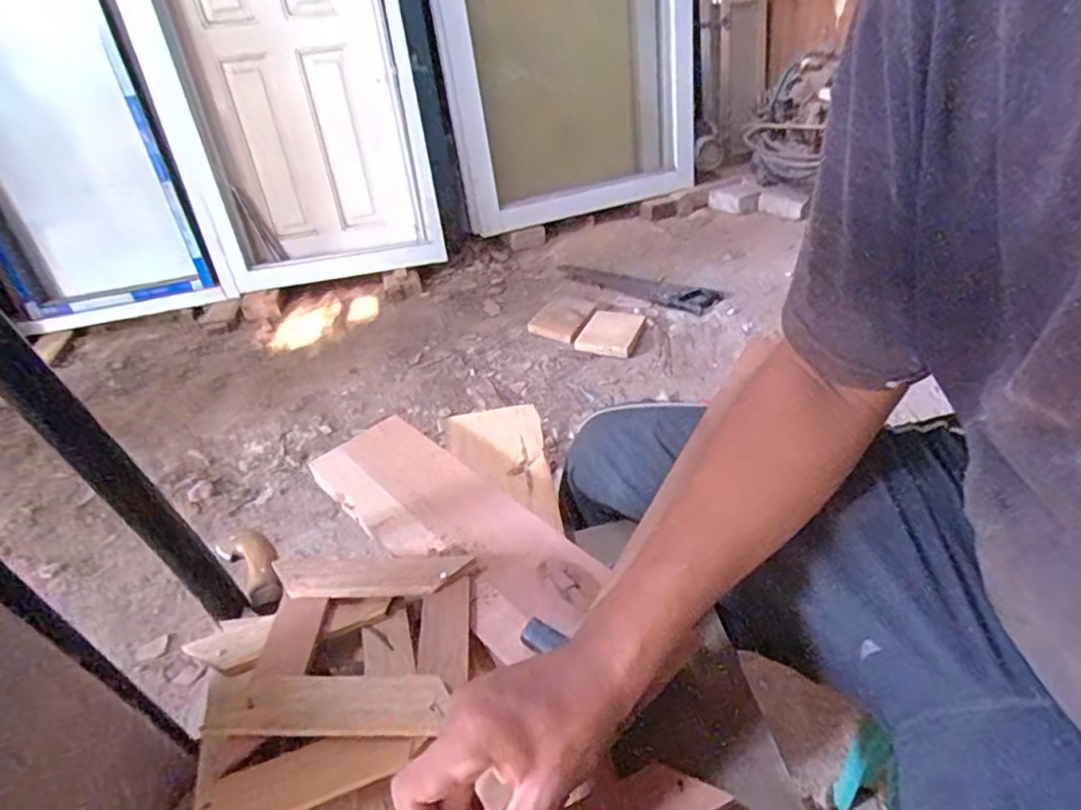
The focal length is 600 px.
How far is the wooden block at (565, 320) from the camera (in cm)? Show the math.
Edge pixels: (527, 330), (596, 305)
Real span ≈ 22.2 cm
Span in the image = √((596 − 527)² + (330 − 305)²) = 73 px
Depth = focal length × real span ÷ span in the image = 600 × 22.2 ÷ 73 = 182.5 cm
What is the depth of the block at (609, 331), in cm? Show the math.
Edge pixels: (578, 334), (641, 334)
Real span ≈ 18.2 cm
Span in the image = 641 − 578 = 63 px
Depth = focal length × real span ÷ span in the image = 600 × 18.2 ÷ 63 = 173.3 cm
